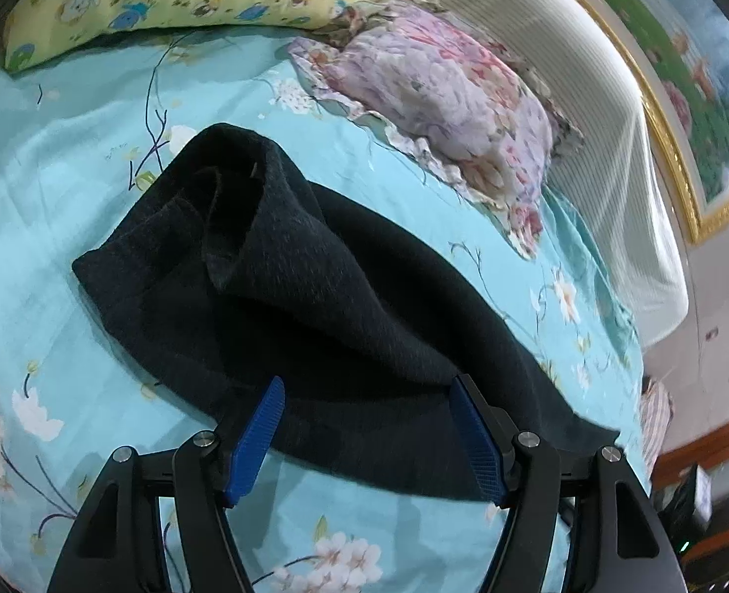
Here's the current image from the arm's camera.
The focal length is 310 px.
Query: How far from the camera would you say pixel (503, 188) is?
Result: 40.0 centimeters
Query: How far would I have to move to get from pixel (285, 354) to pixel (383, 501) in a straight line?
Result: 10.7 centimeters
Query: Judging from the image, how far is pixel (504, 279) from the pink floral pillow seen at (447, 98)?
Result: 24.6 centimeters
